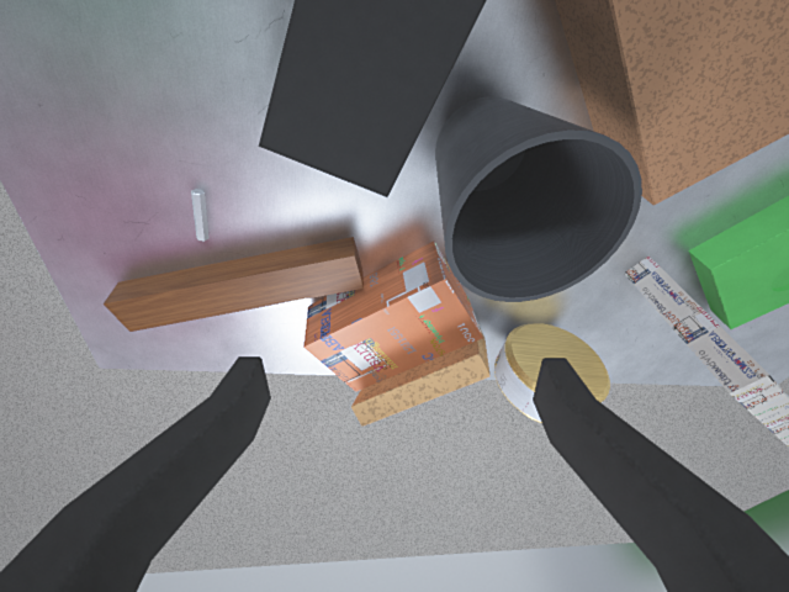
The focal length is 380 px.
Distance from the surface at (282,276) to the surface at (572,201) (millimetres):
176 millimeters
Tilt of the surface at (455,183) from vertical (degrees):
8 degrees
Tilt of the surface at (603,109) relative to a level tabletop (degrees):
90 degrees
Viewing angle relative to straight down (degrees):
42 degrees
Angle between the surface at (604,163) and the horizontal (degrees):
82 degrees
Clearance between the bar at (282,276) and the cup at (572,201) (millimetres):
67 millimeters
